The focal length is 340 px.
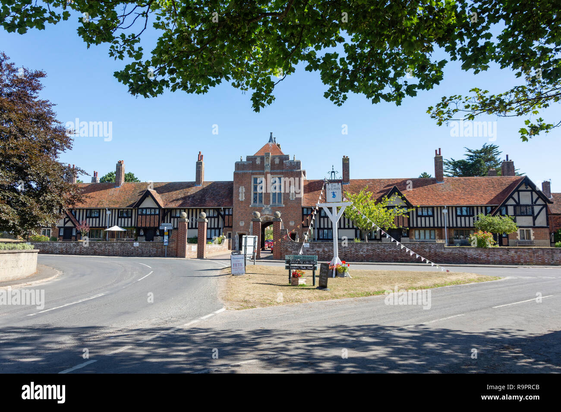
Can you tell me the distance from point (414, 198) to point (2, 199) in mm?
36031

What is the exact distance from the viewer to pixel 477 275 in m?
17.9

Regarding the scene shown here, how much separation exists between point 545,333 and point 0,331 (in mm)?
11213

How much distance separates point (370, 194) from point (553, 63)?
2868 centimetres

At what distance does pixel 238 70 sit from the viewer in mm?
8648

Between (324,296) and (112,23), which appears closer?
(112,23)

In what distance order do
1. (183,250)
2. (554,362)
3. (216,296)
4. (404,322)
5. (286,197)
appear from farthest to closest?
(286,197), (183,250), (216,296), (404,322), (554,362)

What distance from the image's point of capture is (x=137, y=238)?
41750 millimetres

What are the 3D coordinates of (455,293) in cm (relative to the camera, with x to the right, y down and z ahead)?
(654, 326, 1255)

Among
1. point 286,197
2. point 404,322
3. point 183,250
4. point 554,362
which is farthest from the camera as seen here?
point 286,197

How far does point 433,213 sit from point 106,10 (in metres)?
37.0

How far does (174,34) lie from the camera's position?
23.1ft

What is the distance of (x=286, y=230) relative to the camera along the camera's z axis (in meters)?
28.9

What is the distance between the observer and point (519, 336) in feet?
22.1

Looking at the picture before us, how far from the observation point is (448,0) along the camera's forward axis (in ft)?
21.2

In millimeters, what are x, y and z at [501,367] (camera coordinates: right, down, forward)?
(3269, 2393, 4984)

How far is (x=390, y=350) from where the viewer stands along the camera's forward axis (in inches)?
226

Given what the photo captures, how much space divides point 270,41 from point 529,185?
39218mm

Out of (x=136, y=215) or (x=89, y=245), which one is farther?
(x=136, y=215)

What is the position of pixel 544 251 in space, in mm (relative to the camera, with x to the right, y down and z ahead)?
(20065, 3429, 25594)

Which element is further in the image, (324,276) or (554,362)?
(324,276)

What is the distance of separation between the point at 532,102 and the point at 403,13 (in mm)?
3669

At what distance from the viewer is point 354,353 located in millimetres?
5562
